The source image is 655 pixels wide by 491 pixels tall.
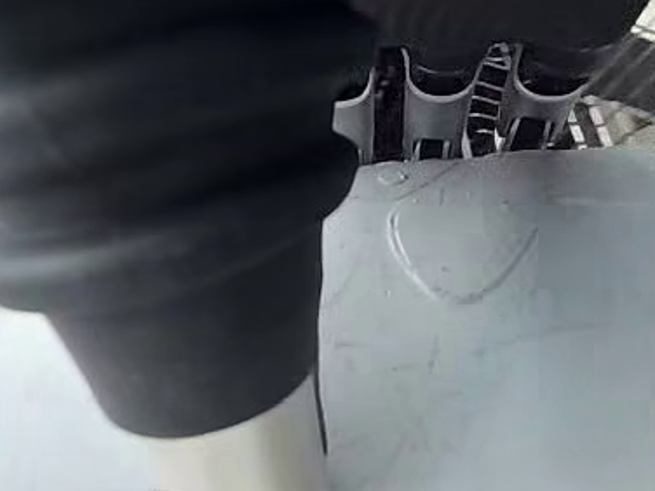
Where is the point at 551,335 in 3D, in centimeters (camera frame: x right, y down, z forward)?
(3.7, 1.5, 8.9)

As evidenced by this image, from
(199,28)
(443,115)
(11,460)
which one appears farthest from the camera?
(443,115)

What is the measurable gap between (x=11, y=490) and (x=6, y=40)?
0.076 m

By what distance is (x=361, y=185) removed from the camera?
0.100m

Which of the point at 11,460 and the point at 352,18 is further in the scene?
the point at 11,460

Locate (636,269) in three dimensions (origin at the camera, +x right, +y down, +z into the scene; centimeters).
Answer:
(5.3, 0.4, 9.4)

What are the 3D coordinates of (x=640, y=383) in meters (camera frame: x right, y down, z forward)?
(0.051, 0.023, 0.088)

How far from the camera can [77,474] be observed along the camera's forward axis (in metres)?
0.085

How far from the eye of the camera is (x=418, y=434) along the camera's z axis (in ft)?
0.283

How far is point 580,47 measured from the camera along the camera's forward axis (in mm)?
95

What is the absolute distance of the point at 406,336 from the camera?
0.088 m

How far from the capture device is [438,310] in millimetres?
89

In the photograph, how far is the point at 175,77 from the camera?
0.045 metres

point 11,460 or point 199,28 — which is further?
point 11,460

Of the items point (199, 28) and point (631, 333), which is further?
point (631, 333)

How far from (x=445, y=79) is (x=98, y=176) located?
0.095 metres

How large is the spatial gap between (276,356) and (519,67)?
0.090 metres

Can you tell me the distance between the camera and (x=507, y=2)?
0.075 m

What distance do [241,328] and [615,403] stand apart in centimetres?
6.6

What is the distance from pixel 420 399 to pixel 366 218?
3.3cm

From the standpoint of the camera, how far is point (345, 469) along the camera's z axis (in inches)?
3.40

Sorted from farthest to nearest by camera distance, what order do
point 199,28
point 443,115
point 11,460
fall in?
1. point 443,115
2. point 11,460
3. point 199,28

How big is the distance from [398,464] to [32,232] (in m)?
0.066
